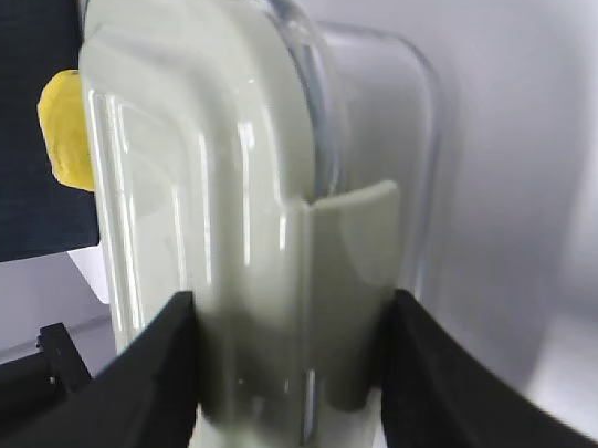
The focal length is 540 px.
Question: Which is the more distant of the lunch box at (x=260, y=188) and point (x=341, y=424)?
Answer: Point (x=341, y=424)

Question: Is point (x=394, y=18) more remote from the camera than point (x=413, y=437)? Return a boolean.
Answer: True

Question: Looking at this photo, what's the depth of point (x=560, y=294)? A rough figure will do.
Answer: 11 centimeters

Question: What's the camera's distance to point (x=432, y=71)? A rough figure will do.
Answer: 13 centimeters

Question: What depth would a depth sensor at the camera report for point (x=461, y=348)? A rough figure will do.
Answer: 9 centimeters

